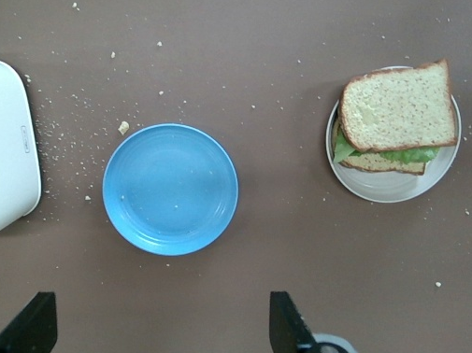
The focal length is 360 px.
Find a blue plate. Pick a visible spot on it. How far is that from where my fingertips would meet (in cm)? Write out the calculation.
Where the fingertips would meet: pixel (164, 299), depth ≈ 16.4 cm
Blue plate: pixel (169, 189), depth ≈ 54.7 cm
Forward = object depth - fingertip depth = 54.7 - 16.4 = 38.3 cm
Right of the fingertips ≈ -1.6 cm
Down from the fingertips ≈ -2.2 cm
Distance = sqrt(forward^2 + right^2 + down^2) = sqrt(38.3^2 + (-1.6)^2 + (-2.2)^2) = 38.4 cm
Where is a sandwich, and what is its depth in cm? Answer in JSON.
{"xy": [398, 108], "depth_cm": 47.7}
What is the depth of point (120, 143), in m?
0.54
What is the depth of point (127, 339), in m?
0.59
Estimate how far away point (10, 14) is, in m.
0.51
